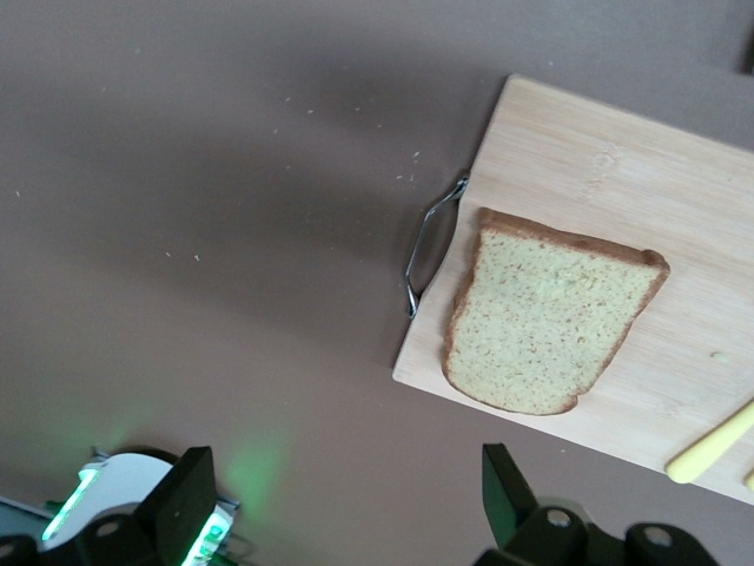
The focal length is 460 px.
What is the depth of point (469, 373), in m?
0.33
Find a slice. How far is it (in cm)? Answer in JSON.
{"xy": [550, 300], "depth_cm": 29.1}
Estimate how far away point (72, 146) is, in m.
0.34
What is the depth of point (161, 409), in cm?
47.0
